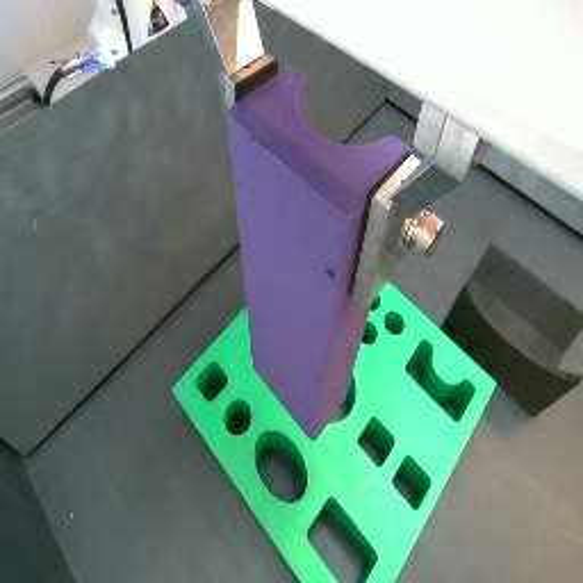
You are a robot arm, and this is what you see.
Query: Tell me if the green board at pixel x=422, y=447 is beyond 20 centimetres from the camera.
Result: yes
Query: How much farther than point x=276, y=329 is point x=42, y=495 from the camera?
Result: The gap is 15.9 centimetres.
Query: Which is the closer of the two, point x=272, y=110 or point x=474, y=481?
Result: Point x=272, y=110 is closest.
Query: In this picture, how far from the camera is point x=477, y=474?
Result: Somewhere near 35.5 centimetres.
